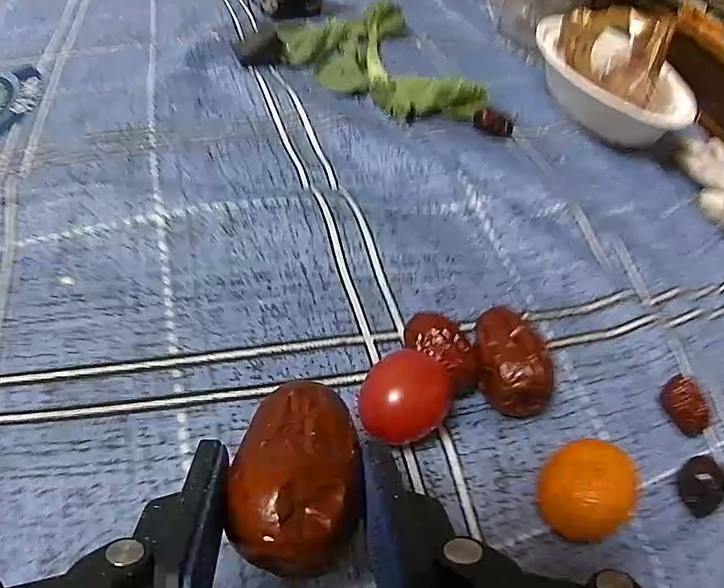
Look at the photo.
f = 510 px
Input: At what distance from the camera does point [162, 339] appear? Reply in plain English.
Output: In camera coordinates, point [162, 339] has a depth of 17.1 centimetres.
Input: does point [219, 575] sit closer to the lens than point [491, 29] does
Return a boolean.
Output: true
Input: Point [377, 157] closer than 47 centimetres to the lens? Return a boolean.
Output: true
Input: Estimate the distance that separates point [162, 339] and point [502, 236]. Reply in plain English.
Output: A straight line from point [162, 339] to point [502, 236] would be 16.6 centimetres long.
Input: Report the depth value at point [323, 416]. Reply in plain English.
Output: Point [323, 416] is at a depth of 11.5 centimetres.
